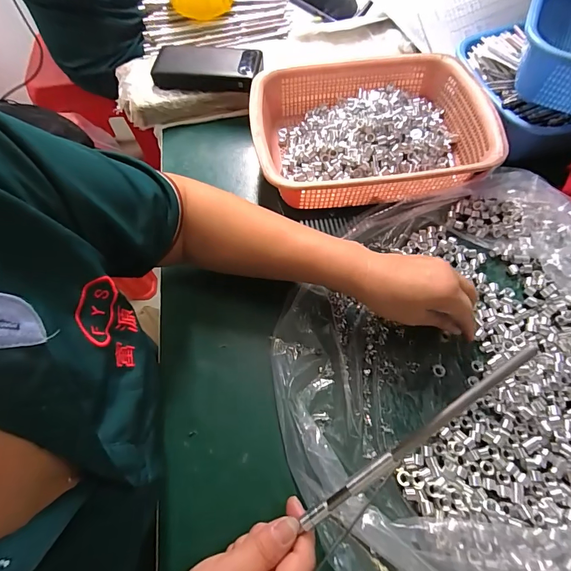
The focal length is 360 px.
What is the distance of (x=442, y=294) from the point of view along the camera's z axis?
0.33 meters

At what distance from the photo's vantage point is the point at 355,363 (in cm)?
38.3

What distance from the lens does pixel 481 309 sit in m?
0.41

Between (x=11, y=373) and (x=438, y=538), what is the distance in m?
0.34

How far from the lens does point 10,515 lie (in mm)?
179

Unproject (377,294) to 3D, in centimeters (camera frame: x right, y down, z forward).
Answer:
(8.7, 0.8, 34.5)

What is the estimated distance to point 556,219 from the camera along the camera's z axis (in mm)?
424

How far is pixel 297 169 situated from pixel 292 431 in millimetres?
330

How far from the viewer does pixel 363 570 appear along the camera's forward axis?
0.995 ft

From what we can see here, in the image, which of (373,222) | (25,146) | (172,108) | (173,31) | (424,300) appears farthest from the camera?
(173,31)

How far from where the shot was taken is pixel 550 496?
32.0cm

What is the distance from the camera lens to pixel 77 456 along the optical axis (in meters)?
0.20

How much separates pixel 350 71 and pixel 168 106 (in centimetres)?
26.3

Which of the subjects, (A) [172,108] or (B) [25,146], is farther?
(A) [172,108]

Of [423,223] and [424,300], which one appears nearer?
[424,300]

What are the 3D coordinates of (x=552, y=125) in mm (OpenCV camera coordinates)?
(325, -194, 444)

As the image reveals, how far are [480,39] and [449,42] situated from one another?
82mm

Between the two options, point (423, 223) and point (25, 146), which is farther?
point (423, 223)

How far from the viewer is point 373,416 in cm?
36.5

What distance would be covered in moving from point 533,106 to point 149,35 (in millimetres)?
570

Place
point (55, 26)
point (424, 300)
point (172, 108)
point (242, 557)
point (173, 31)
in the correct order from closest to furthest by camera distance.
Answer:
1. point (242, 557)
2. point (424, 300)
3. point (172, 108)
4. point (173, 31)
5. point (55, 26)

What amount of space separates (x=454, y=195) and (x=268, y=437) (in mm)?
358

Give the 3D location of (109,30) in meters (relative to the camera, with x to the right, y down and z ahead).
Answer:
(-0.417, -0.607, 0.867)
